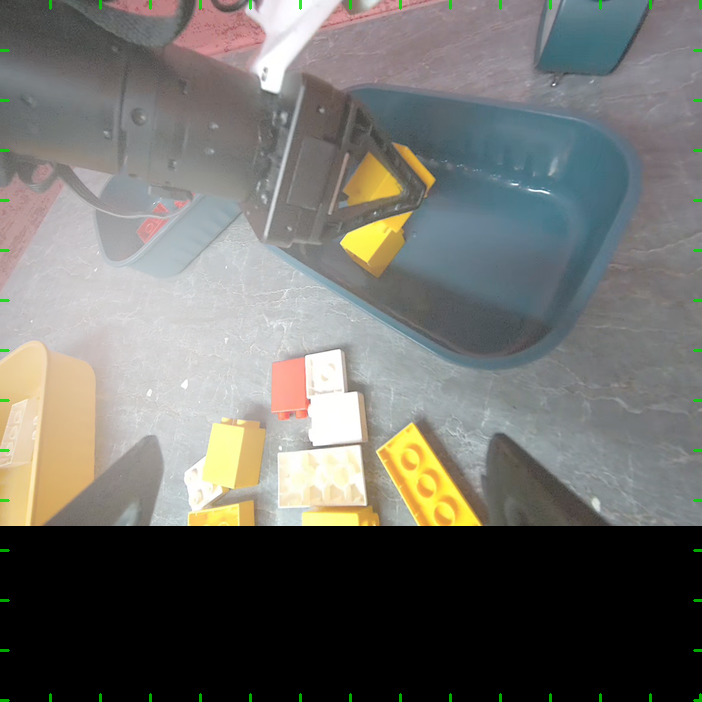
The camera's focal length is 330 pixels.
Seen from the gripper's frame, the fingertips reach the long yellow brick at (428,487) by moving 2.8 inches to the right, 4.8 inches down and 2.6 inches forward.
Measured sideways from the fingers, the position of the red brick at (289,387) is 0.8 inches to the left.
